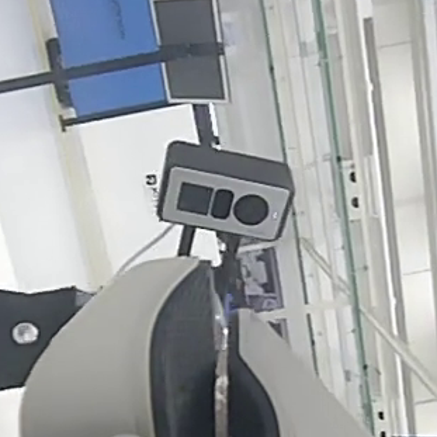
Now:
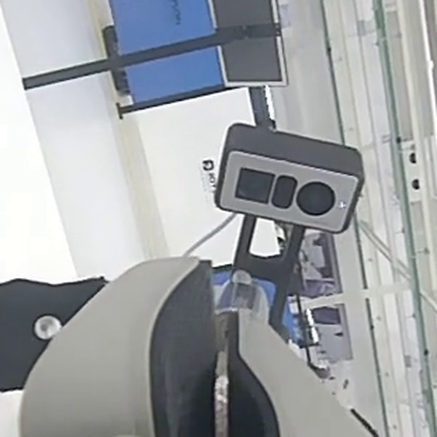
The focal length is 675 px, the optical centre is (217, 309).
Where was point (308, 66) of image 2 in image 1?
[251, 85]
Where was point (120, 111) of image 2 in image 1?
[62, 124]
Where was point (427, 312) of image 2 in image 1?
[366, 327]
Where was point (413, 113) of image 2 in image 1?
[353, 133]
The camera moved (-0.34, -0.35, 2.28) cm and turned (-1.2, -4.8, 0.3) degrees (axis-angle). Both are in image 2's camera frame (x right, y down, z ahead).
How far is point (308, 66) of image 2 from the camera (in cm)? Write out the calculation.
Match in image 1: (251, 85)
Lens distortion: small
Corrected for the turn = (251, 85) rotated by (1.2, 4.8, -0.3) degrees = (307, 67)
Parallax in x = 307 - 308 = -1 px, too small to triangulate
Estimated depth ~ 509.0 cm
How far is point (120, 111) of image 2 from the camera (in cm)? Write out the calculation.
Match in image 1: (62, 124)
Lens distortion: small
Corrected for the turn = (62, 124) rotated by (1.2, 4.8, -0.3) degrees = (119, 112)
Parallax in x = 119 - 120 = -1 px, too small to triangulate
Estimated depth ~ 434.9 cm
